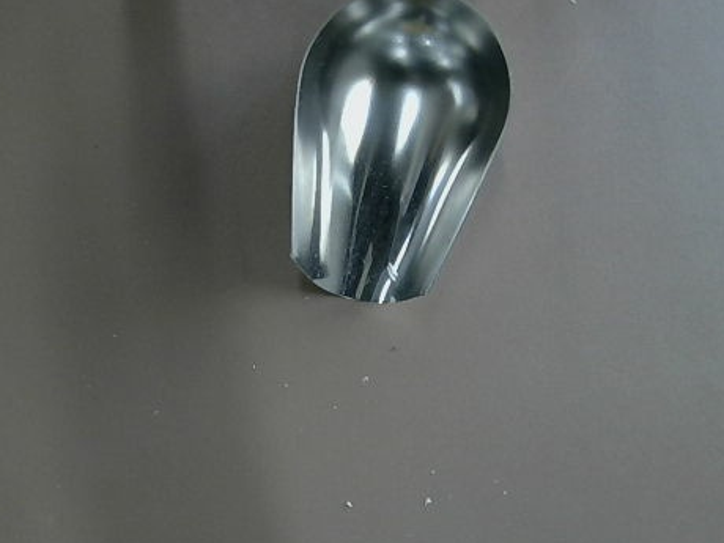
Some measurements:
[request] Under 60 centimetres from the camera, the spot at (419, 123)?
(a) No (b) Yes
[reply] b
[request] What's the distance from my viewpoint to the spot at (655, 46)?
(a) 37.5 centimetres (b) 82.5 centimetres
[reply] a
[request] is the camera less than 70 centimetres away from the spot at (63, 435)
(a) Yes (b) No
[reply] a
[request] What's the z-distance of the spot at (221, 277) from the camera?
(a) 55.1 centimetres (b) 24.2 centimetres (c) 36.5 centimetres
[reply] c
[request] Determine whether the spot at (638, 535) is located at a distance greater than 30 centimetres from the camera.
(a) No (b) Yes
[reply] b
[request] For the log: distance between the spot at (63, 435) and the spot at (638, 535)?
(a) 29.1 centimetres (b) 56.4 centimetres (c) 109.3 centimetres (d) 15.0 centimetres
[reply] a
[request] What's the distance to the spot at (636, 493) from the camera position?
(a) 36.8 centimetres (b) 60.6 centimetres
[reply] a
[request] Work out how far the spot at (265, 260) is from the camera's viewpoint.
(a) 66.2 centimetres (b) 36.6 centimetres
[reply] b
